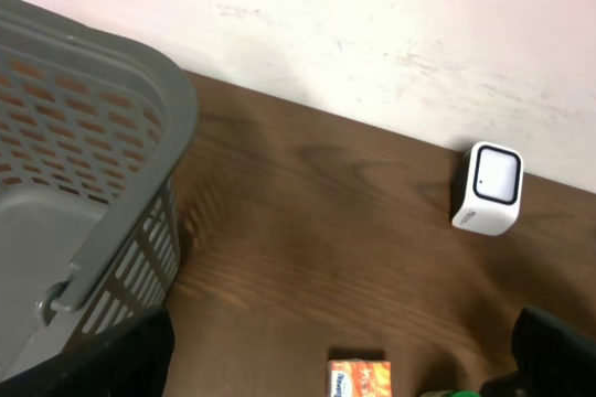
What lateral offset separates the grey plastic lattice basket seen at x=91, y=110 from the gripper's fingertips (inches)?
Best guess: 8.7 inches to the left.
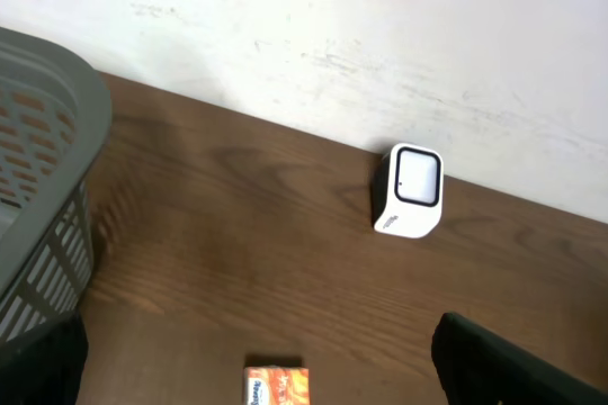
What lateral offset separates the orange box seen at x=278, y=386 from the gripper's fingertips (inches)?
Best guess: 0.9 inches to the right.
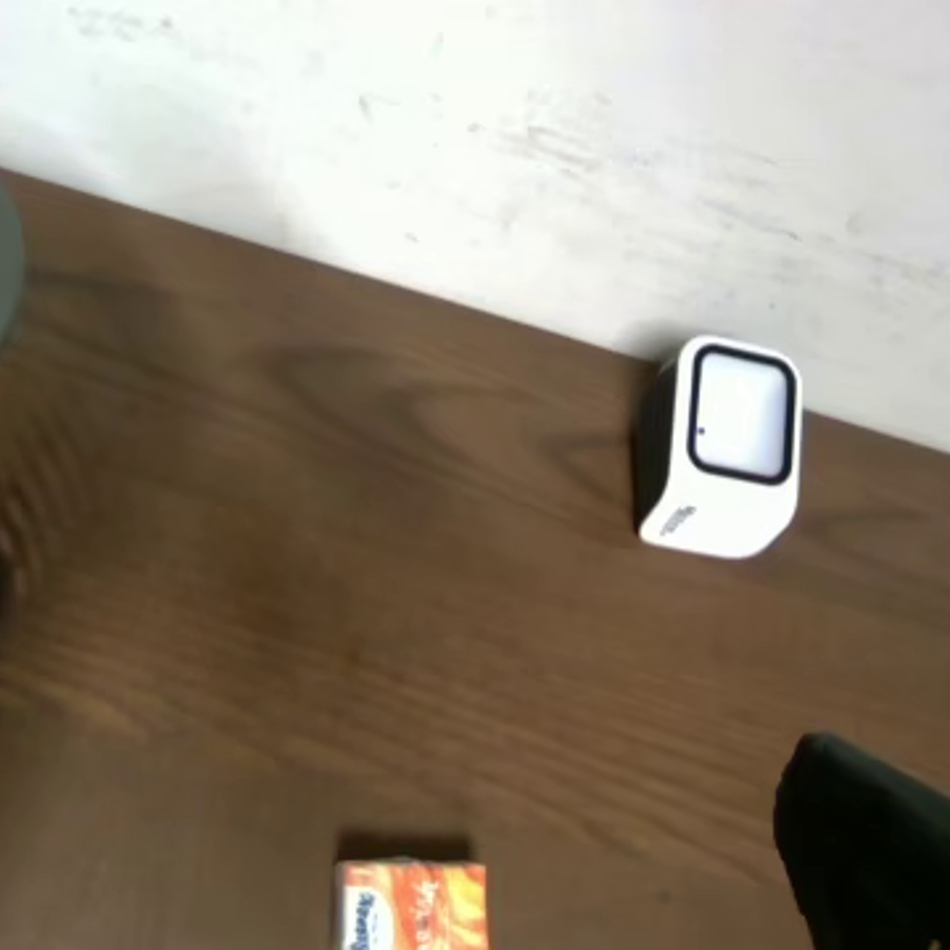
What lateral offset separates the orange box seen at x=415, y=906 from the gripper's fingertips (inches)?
Best guess: 1.0 inches to the right.
